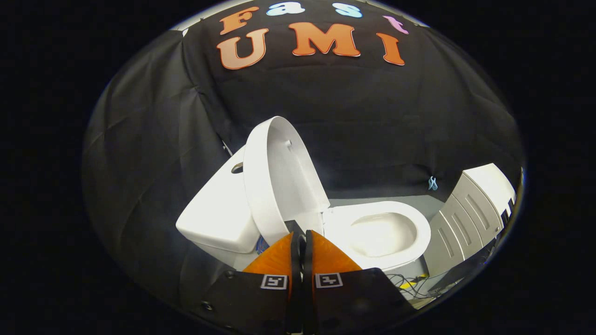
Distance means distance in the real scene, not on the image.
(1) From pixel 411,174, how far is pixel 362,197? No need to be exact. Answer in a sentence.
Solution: The vector from pixel 411,174 to pixel 362,197 has a length of 496 mm.
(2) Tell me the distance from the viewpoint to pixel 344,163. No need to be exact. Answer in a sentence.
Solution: Relative to the camera, pixel 344,163 sits at a depth of 1050 mm.
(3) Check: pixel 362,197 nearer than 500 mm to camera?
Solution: No.
